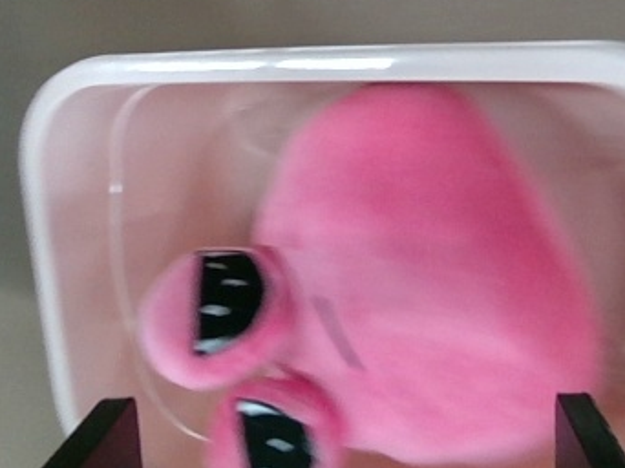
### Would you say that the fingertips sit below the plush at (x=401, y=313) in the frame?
Yes.

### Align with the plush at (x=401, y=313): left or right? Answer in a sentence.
To reach the plush at (x=401, y=313), the hand has to go right.

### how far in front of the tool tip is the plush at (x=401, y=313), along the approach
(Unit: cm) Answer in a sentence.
The approach-axis offset between the TCP and the plush at (x=401, y=313) is 13.6 centimeters.

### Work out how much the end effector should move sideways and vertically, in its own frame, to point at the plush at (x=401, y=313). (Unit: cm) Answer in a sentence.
The sideways and vertical offset from the gripper's axis to the plush at (x=401, y=313) is 1.4 centimeters to the right and 2.6 centimeters down.

